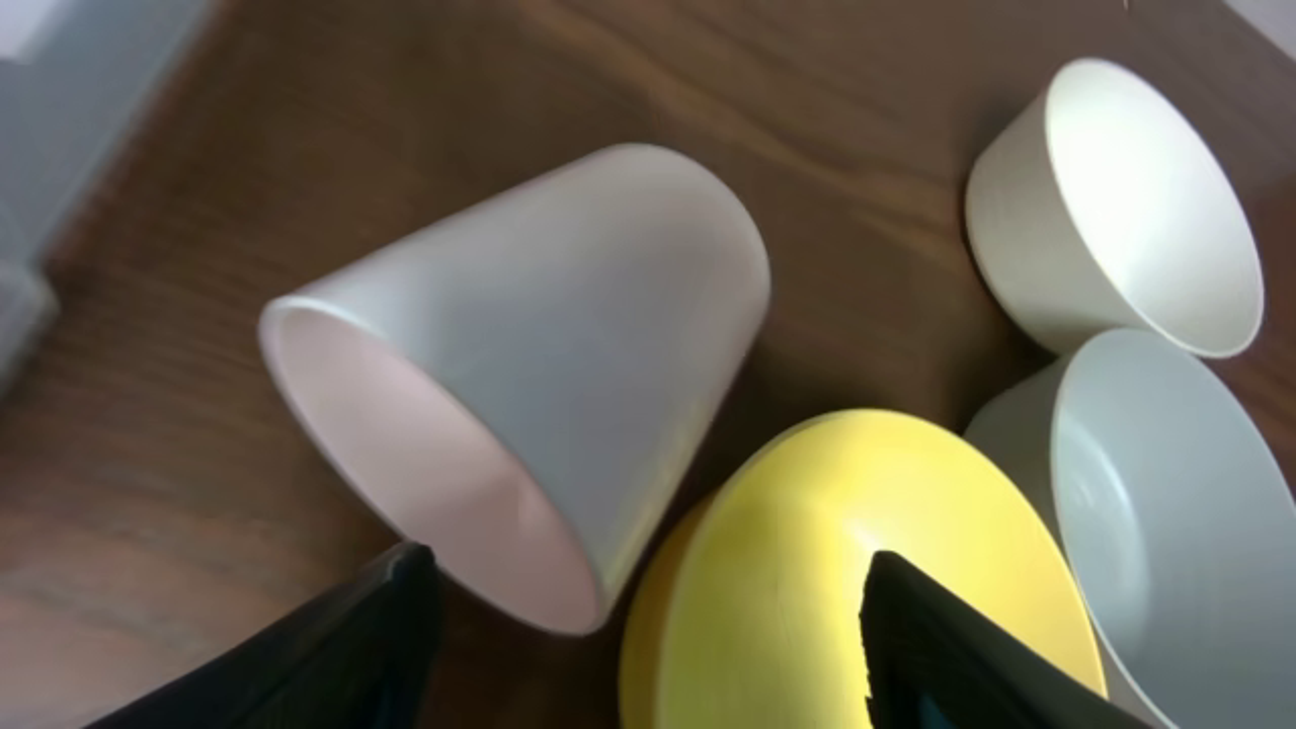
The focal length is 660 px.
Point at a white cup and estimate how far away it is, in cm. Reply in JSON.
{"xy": [1108, 231], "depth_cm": 29.0}
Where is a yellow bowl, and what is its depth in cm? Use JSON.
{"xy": [865, 484], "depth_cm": 17.5}
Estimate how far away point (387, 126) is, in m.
0.171
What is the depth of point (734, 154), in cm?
21.9
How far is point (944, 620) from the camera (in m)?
0.072
